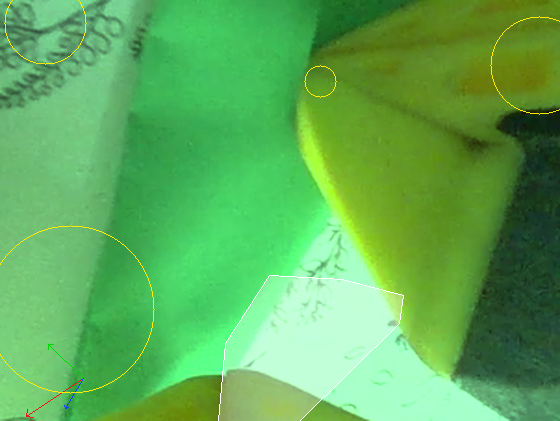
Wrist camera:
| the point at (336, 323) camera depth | 130 millimeters |
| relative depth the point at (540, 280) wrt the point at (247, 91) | -21 millimeters |
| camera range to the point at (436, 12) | 99 millimeters |
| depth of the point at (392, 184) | 84 millimeters |
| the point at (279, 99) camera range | 100 millimeters |
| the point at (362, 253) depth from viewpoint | 95 millimeters |
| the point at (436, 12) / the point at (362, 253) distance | 34 millimeters |
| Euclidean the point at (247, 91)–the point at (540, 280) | 43 millimeters |
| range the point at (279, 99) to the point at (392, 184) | 24 millimeters |
